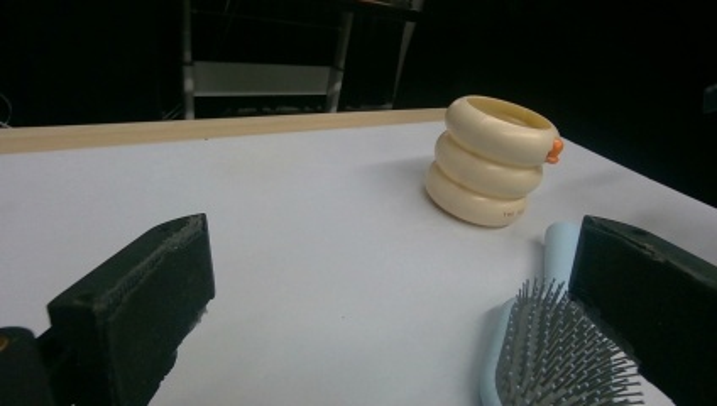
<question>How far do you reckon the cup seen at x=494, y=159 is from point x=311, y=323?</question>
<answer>approx. 7.9 inches</answer>
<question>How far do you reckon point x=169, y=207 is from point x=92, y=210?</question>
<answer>approx. 2.0 inches</answer>
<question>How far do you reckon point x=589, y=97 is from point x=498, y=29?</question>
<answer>approx. 17.4 inches</answer>
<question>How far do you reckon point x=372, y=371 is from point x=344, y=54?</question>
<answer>approx. 71.1 inches</answer>
